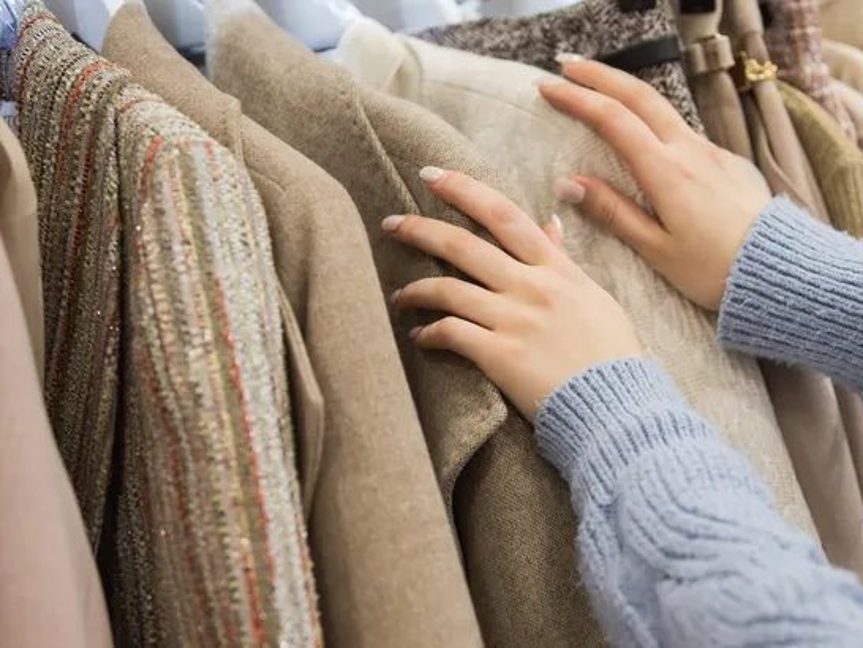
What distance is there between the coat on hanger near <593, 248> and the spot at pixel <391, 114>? 16.4 centimeters
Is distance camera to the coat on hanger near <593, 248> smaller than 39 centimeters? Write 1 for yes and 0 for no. 0
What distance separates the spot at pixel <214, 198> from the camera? 62.4 centimeters
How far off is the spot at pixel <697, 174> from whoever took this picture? 83.9 centimeters
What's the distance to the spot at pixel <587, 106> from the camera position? 83.1 centimeters
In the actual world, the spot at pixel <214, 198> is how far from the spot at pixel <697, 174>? 33.7 centimeters
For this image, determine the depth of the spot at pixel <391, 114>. 77.7 centimeters
